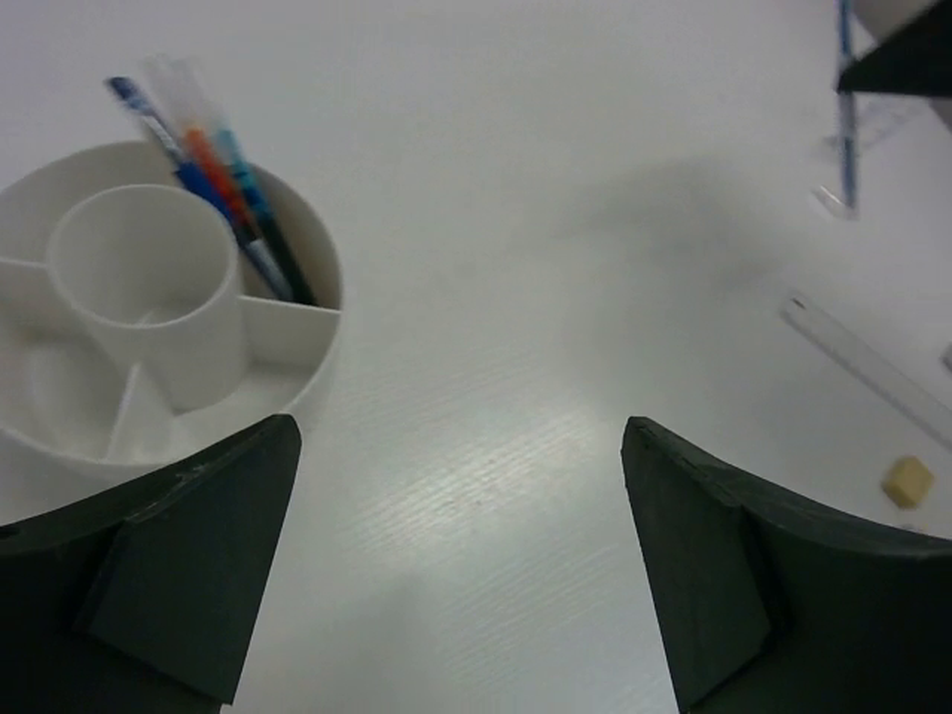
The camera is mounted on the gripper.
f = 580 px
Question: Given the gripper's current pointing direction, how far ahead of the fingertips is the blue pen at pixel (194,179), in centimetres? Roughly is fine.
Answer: Approximately 14 cm.

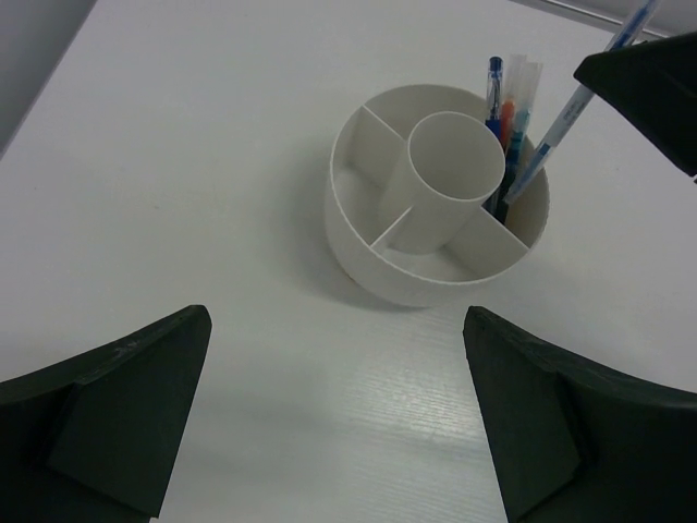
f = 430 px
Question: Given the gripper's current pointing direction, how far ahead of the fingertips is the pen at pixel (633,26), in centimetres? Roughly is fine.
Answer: Approximately 14 cm.

